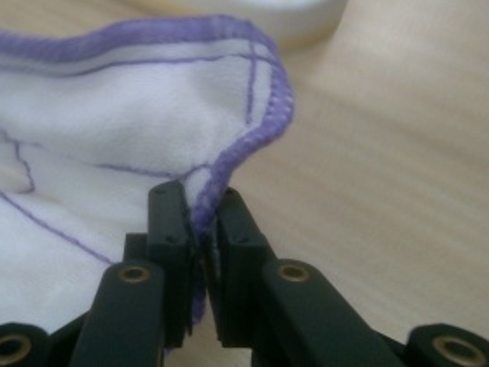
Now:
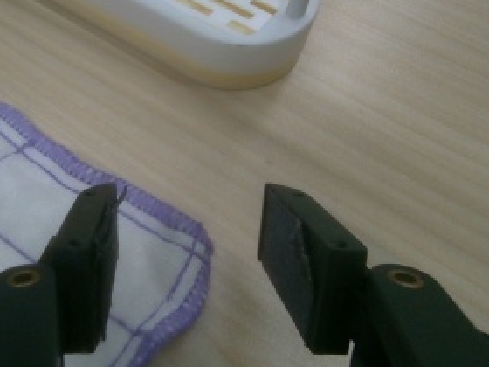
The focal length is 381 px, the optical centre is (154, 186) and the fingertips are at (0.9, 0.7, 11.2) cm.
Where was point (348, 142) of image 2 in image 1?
[395, 92]
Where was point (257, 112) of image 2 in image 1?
[305, 71]
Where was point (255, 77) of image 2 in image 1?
[300, 39]
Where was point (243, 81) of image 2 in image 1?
[289, 44]
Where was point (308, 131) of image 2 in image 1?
[355, 85]
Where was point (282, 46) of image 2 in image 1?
[324, 5]
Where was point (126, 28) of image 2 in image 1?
[176, 7]
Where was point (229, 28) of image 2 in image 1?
out of view
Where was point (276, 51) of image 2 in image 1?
[319, 11]
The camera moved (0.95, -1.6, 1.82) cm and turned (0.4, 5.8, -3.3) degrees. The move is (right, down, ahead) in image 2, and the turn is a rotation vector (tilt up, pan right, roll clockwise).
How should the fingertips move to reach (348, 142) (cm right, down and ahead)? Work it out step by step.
Match in image 1: (395, 92)
Lens distortion: small
With the camera's turn undone = (395, 92) rotated by (-0.4, -5.8, 3.3) degrees = (348, 112)
Parallax in y = 112 - 142 = -30 px
Pixels from centre = 112 - 186 = -74 px
Depth = (focal length * move down - pixels from centre * move ahead) / parallax = (381 * (-1.6) - (-74) * 1.82) / (-30) = (-609.6 - (-134.68)) / (-30) = -474.92 / (-30) = 15.8 cm
Right of the camera = (x - centre x) * depth / focal length = (348 - 154) * 15.8 / 381 = 8.0 cm
Down from the camera = (y - centre y) * depth / focal length = (142 - 186) * 15.8 / 381 = -1.8 cm
Offset = (right, down, depth) - fingertips = (8.0, -1.8, 15.8) - (0.9, 0.7, 11.2) = (7.1, -2.5, 4.6) cm
Is that point where the fingertips would close? no
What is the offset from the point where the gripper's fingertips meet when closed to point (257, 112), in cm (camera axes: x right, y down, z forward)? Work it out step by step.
Match in image 1: (305, 71)
Lens distortion: small
With the camera's turn undone = (305, 71) rotated by (-0.4, -5.8, 3.3) degrees = (268, 85)
Parallax in y = 85 - 112 = -27 px
Pixels from centre = 85 - 186 = -101 px
Depth = (focal length * move down - pixels from centre * move ahead) / parallax = (381 * (-1.6) - (-101) * 1.82) / (-27) = (-609.6 - (-183.82)) / (-27) = -425.78 / (-27) = 15.8 cm
Right of the camera = (x - centre x) * depth / focal length = (257 - 154) * 15.8 / 381 = 4.3 cm
Down from the camera = (y - centre y) * depth / focal length = (112 - 186) * 15.8 / 381 = -3.1 cm
Offset = (right, down, depth) - fingertips = (4.3, -3.1, 15.8) - (0.9, 0.7, 11.2) = (3.4, -3.8, 4.6) cm
Is that point where the fingertips would close? no
